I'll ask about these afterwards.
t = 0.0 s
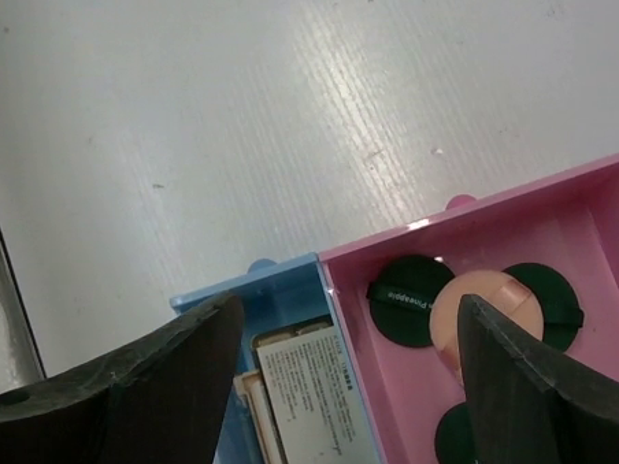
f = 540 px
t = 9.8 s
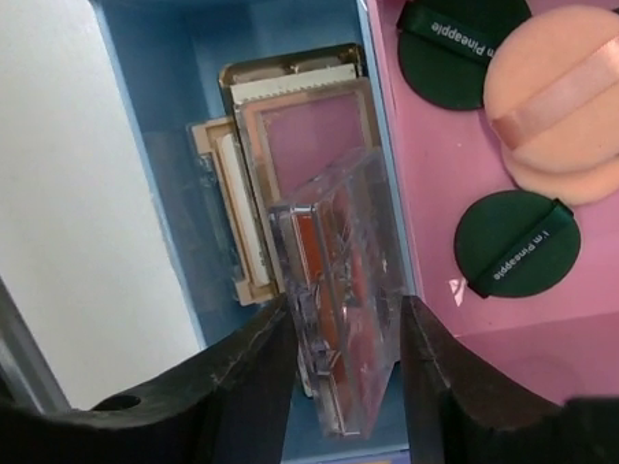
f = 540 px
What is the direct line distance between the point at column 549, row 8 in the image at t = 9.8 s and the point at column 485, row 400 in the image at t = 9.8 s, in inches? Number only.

7.0

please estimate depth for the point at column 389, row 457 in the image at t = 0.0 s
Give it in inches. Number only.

9.6

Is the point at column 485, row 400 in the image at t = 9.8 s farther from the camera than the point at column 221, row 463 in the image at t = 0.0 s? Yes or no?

No.

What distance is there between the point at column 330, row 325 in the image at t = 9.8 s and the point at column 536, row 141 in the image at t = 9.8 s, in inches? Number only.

4.3

